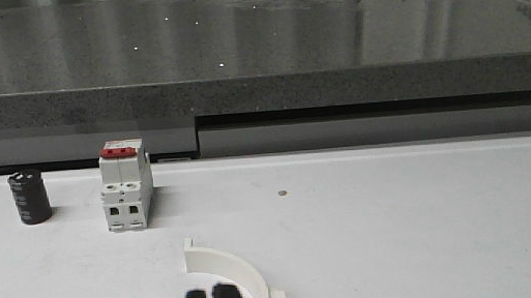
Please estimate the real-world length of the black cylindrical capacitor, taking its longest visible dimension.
5.3 cm
